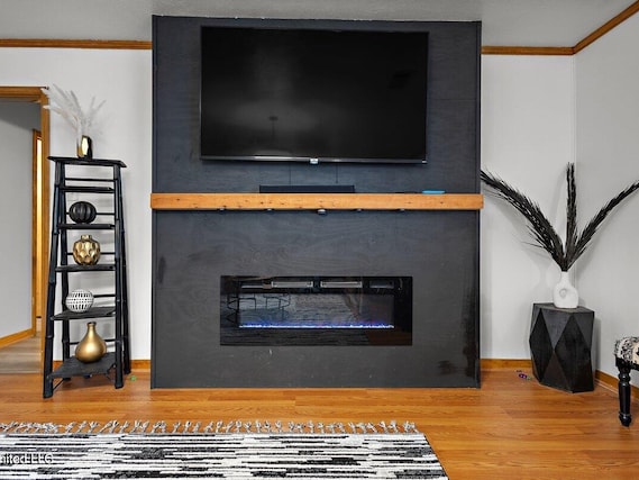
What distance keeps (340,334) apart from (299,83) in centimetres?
159

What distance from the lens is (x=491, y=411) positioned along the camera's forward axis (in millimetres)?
2733

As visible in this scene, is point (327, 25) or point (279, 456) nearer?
point (279, 456)

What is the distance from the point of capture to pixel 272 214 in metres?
3.12

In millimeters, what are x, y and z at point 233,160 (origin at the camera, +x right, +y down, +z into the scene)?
(-535, -492, 3057)

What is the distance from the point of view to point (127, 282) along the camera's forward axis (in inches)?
138

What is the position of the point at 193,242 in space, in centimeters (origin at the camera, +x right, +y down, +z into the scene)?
(-79, 1, 311)

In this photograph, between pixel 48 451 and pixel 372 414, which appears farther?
pixel 372 414

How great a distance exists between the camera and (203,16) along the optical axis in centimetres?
311

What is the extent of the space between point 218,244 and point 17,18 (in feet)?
6.22

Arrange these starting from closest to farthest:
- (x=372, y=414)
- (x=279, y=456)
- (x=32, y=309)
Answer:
1. (x=279, y=456)
2. (x=372, y=414)
3. (x=32, y=309)

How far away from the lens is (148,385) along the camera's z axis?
10.4 feet

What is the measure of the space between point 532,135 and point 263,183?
1.98 metres

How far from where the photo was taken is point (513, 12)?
3.04m

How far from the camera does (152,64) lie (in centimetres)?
323

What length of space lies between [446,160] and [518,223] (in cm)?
84

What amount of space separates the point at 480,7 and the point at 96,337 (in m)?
3.11

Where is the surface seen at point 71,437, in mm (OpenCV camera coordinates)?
(-1169, 930, 2322)

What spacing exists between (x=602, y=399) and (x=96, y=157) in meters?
3.64

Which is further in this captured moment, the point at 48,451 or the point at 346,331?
the point at 346,331

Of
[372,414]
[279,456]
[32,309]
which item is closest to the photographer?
[279,456]

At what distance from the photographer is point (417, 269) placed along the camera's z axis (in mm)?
3165

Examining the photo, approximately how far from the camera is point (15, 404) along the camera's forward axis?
9.28 ft
